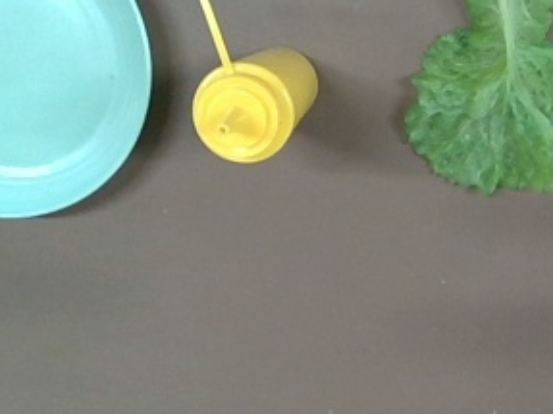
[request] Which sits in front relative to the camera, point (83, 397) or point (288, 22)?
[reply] point (288, 22)
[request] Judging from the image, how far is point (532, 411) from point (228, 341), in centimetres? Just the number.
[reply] 22.7
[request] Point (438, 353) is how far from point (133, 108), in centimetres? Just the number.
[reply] 26.4
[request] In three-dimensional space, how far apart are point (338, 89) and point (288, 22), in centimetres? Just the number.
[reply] 5.3
